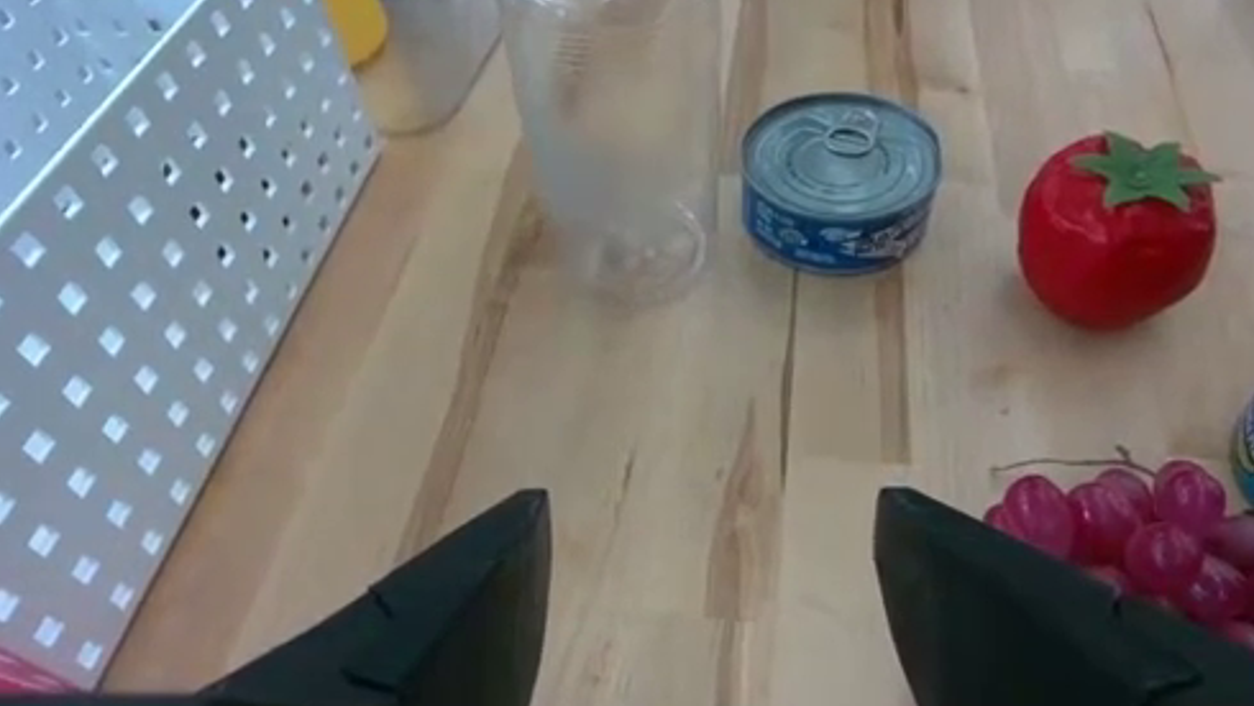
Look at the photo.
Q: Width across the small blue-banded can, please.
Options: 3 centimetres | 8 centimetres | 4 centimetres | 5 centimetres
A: 8 centimetres
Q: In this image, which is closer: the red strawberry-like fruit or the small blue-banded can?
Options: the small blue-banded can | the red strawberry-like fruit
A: the red strawberry-like fruit
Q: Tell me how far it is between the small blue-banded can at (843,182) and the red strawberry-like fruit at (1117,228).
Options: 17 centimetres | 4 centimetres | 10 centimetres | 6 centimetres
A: 10 centimetres
